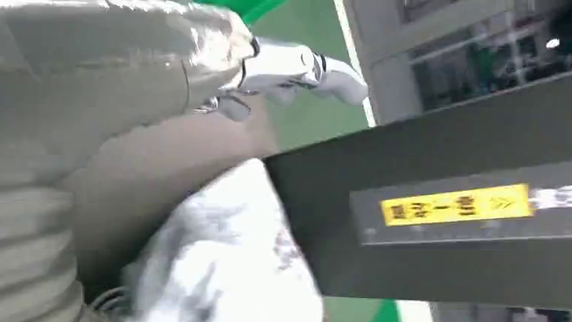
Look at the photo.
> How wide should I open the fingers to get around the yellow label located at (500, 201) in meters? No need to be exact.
0.02
